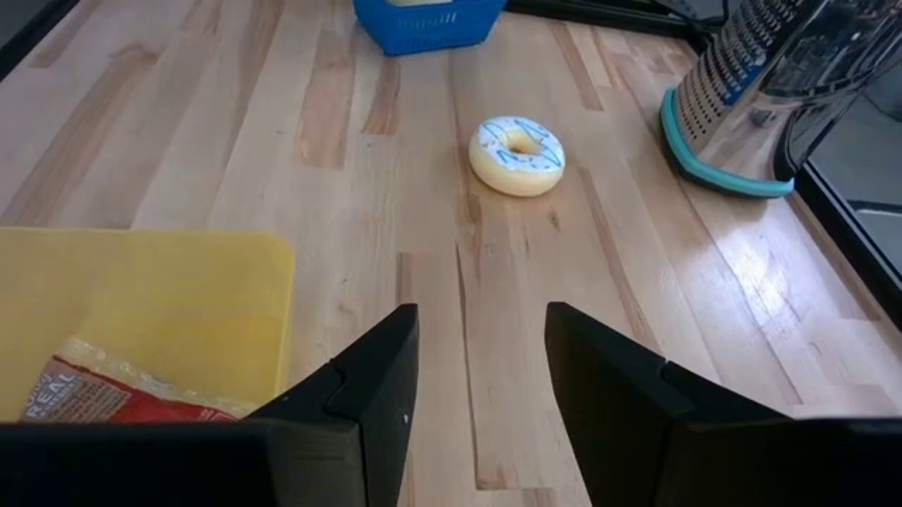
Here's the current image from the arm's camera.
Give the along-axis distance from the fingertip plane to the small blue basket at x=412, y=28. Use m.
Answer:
Still 0.419 m.
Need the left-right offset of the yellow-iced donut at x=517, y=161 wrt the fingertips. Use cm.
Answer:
For the yellow-iced donut at x=517, y=161: 4.5 cm right.
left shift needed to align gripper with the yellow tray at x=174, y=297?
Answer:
yep
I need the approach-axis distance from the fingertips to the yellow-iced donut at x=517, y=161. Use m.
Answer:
0.272 m or so.
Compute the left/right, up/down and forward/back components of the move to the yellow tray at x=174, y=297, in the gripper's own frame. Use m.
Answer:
In gripper coordinates, the offset from the fingertips to the yellow tray at x=174, y=297 is 0.168 m left, 0.062 m down and 0.139 m forward.
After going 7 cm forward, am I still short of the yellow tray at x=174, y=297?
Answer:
yep
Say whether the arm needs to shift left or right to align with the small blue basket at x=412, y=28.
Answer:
I'd say left.
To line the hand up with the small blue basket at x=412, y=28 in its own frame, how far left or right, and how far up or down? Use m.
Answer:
The gripper should go 0.047 m left and 0.103 m up.
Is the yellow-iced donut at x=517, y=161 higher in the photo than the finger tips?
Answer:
Yep.
